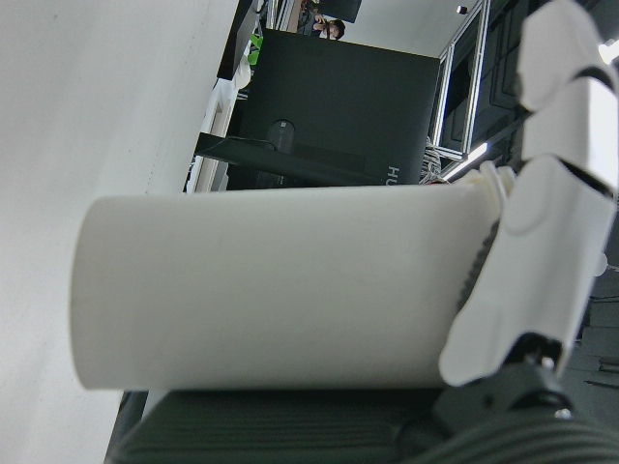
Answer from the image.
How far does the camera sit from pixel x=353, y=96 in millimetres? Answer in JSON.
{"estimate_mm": 767}
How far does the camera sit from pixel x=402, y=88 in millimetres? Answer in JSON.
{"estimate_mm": 770}
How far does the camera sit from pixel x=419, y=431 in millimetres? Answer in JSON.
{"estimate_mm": 91}
